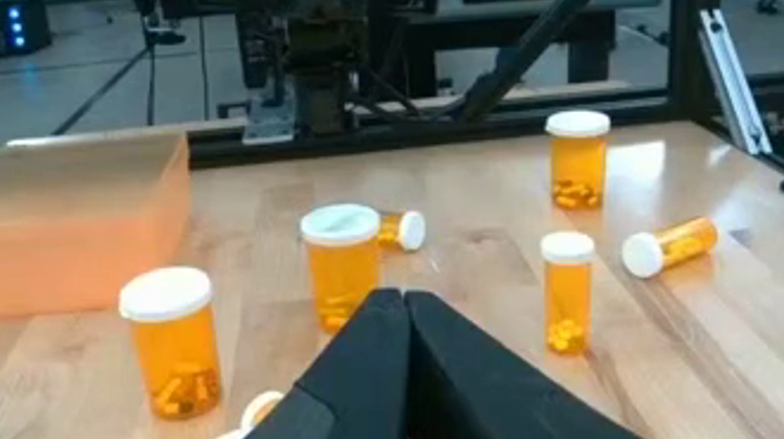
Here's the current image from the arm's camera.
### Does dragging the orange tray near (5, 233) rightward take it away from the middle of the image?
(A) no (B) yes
A

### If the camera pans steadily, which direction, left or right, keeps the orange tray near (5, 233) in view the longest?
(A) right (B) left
B

